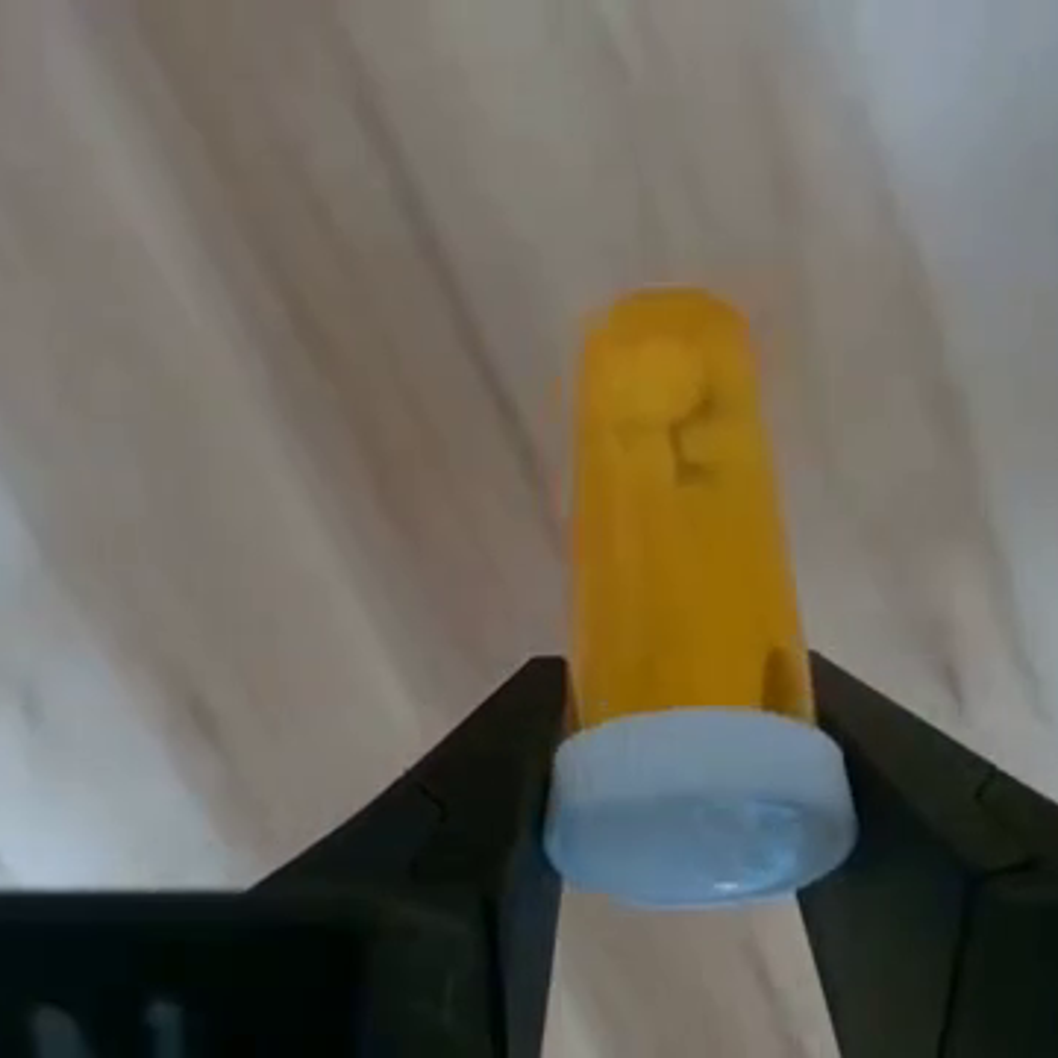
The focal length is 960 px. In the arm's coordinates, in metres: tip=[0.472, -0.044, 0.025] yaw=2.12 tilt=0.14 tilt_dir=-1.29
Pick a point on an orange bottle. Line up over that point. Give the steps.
Orange bottle: at (686, 504)
Where the gripper would land: (659, 694)
Error right in the picture ≈ 0.002 m
Error up in the picture ≈ 0.026 m
Picture right, in the arm's axes = (cos(yaw), sin(yaw)) = (cos(2.12), sin(2.12)) = (-0.522, 0.853)
Picture up, in the arm's axes = (-sin(yaw), cos(yaw)) = (-0.853, -0.522)
Move = error right · picture right + error up · picture up = 0.002 · (-0.522, 0.853) + 0.026 · (-0.853, -0.522) = (-0.023, -0.012) m
Target = tip + move = (0.472, -0.044) + (-0.023, -0.012) = (0.449, -0.056) m
Distance to move = √((-0.023)² + (-0.012)²) = 0.026 m
Lined up before moving (within 0.02 m)? 0.026 ≥ 0.02, so no
